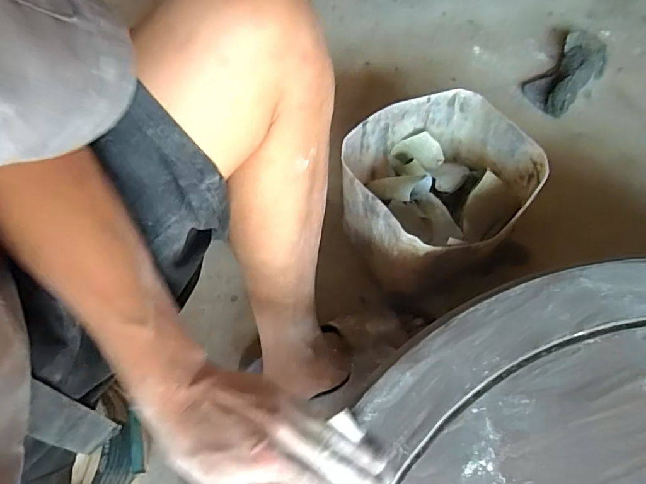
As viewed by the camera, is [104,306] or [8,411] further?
[104,306]

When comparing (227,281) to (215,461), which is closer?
(215,461)

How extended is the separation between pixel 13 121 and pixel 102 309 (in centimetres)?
14.4

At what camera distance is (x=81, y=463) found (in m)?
0.440

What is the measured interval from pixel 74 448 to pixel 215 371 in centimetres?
13.5

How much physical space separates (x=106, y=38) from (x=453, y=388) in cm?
35.1

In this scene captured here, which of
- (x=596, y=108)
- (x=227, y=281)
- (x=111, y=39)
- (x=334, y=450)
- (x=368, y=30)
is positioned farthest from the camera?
(x=368, y=30)

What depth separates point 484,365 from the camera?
15.94 inches

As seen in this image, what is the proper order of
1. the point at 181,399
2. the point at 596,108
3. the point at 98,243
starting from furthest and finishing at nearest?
the point at 596,108, the point at 181,399, the point at 98,243

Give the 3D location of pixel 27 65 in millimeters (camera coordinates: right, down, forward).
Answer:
(-120, -72, 198)

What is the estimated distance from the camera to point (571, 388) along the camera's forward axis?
39.1 centimetres

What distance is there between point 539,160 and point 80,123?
508 mm

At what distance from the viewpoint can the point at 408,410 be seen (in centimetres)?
39.5

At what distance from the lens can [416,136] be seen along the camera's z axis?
655mm

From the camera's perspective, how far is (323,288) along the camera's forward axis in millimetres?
712

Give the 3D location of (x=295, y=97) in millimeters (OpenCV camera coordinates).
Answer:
(-21, -112, 371)

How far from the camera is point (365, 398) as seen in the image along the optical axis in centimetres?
40.2

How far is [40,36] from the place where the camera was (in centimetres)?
20.2

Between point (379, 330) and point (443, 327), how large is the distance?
0.569 feet

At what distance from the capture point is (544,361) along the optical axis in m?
0.402

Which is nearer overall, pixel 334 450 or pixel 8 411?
pixel 8 411

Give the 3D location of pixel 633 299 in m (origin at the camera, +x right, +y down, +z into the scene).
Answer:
(0.279, 0.052, 0.419)

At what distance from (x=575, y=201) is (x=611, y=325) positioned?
356 mm
